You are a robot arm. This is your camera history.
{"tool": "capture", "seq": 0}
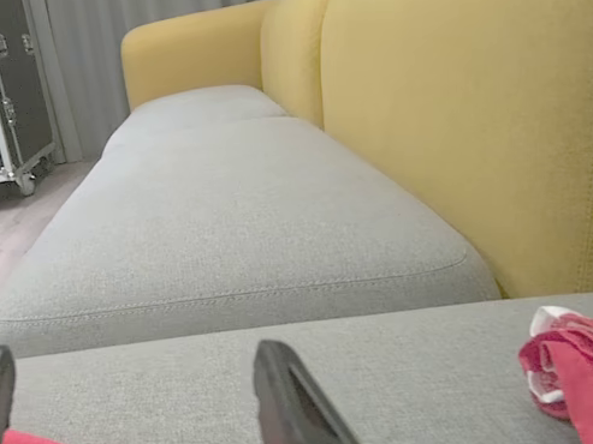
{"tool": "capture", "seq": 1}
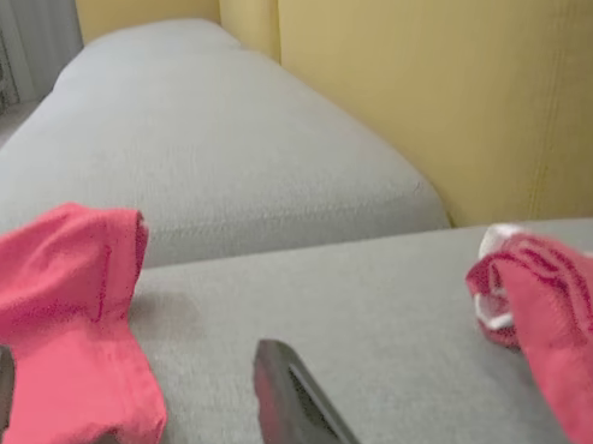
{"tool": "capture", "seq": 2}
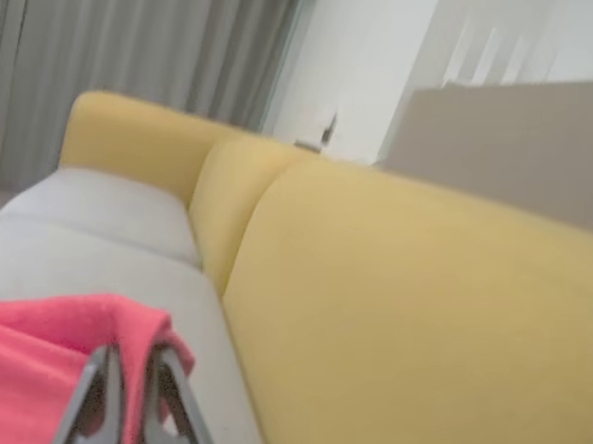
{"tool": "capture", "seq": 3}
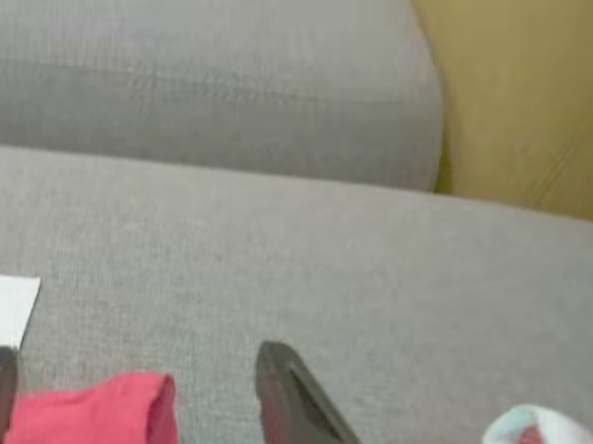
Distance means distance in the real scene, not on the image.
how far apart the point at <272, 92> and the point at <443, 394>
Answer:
0.261 m
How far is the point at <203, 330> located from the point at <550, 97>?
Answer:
0.324 m
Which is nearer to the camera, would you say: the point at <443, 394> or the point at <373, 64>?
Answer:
the point at <443, 394>
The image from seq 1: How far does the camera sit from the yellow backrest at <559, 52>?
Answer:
0.554 m
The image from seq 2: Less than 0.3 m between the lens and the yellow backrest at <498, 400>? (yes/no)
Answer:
no
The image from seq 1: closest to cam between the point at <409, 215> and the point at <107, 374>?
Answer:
the point at <107, 374>
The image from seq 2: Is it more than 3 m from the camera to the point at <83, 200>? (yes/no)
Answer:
no
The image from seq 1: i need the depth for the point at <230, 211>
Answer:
0.583 m
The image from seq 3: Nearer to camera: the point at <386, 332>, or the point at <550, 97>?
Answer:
the point at <386, 332>
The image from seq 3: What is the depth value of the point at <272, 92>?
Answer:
0.420 m
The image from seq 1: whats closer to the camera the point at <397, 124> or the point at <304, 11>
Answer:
the point at <397, 124>
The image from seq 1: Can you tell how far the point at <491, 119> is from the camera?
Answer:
0.615 m
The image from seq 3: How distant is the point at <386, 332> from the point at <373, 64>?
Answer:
0.276 m
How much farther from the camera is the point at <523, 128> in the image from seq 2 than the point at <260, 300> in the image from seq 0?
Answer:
0.566 m
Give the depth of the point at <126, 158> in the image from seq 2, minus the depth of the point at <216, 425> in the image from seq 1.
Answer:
2.241 m
